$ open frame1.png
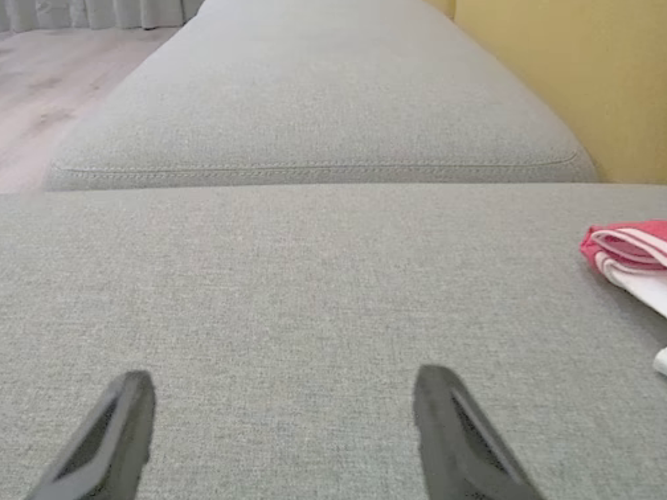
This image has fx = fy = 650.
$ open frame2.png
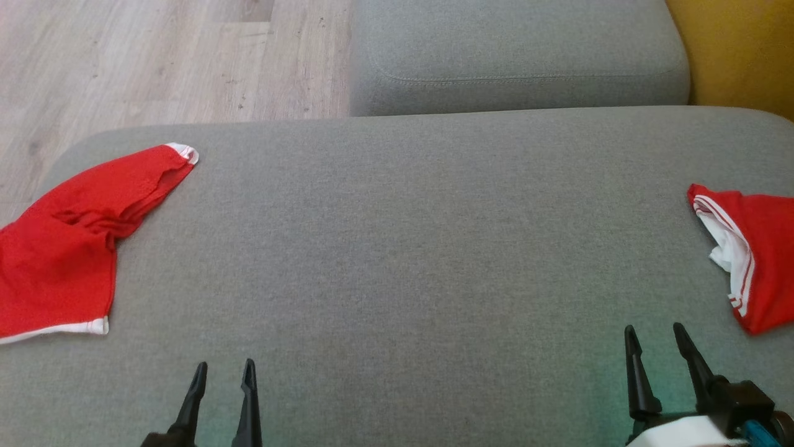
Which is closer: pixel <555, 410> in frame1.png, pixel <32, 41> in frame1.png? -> pixel <555, 410> in frame1.png
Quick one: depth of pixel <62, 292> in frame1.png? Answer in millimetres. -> 294
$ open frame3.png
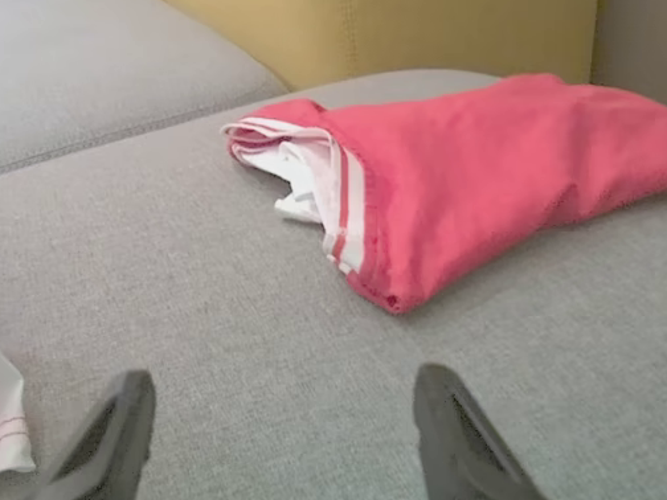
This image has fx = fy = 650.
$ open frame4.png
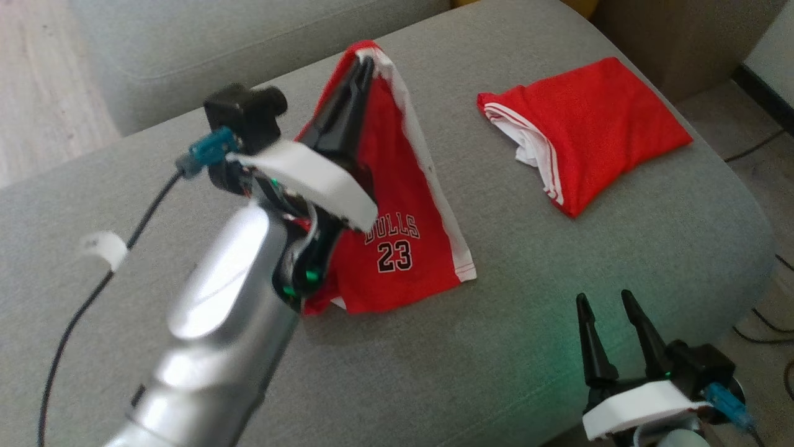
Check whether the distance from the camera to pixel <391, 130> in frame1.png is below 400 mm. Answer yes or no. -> No
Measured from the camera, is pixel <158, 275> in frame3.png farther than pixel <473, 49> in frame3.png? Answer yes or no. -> No
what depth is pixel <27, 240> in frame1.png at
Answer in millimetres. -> 354
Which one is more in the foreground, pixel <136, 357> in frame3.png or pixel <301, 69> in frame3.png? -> pixel <136, 357> in frame3.png
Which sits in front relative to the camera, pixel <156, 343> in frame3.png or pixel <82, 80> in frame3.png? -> pixel <156, 343> in frame3.png
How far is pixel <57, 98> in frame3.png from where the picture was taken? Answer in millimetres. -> 679
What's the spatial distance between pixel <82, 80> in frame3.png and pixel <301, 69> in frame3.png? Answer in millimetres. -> 237
